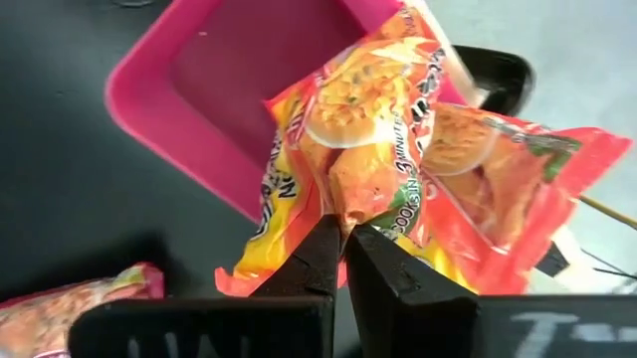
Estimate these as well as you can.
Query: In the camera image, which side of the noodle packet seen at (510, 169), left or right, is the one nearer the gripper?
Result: left
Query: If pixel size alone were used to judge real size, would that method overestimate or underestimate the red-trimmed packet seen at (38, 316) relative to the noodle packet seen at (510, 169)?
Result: underestimate
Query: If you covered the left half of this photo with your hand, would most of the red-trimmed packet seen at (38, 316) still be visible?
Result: no
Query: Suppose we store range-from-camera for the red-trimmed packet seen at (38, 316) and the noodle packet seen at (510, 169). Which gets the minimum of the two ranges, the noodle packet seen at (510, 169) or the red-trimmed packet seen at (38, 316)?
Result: the noodle packet
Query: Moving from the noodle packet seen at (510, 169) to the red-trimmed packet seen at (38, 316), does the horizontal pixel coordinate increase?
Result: no
